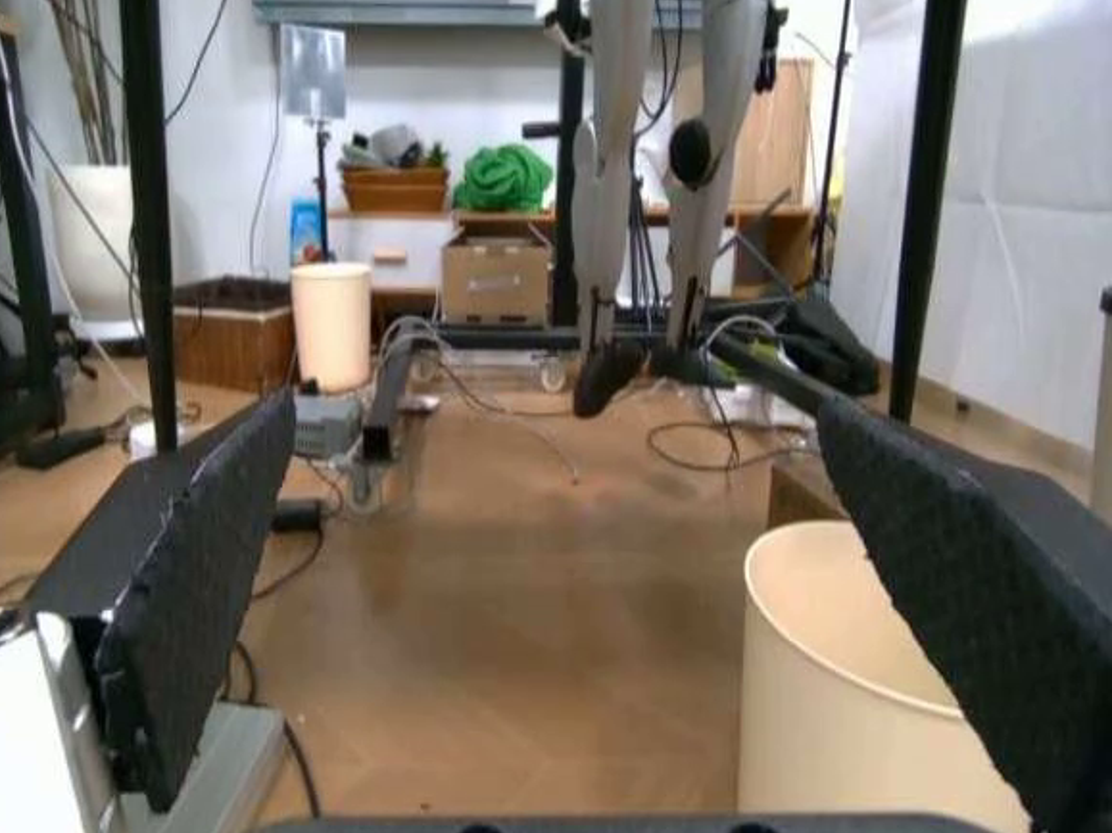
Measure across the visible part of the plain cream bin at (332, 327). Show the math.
Actual span ≈ 21.0 cm
Opposite edges: (296, 327), (369, 327)
Apparent span = 369 - 296 = 73 px
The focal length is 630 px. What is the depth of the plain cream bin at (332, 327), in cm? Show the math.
Distance = focal length × actual span / apparent span = 630 × 21.0 / 73 = 181.2 cm
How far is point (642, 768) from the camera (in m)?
0.704
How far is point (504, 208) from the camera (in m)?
2.244
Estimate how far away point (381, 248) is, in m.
2.251
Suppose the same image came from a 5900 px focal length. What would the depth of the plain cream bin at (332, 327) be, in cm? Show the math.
Distance = focal length × actual span / apparent span = 5900 × 21.0 / 73 = 1697.3 cm
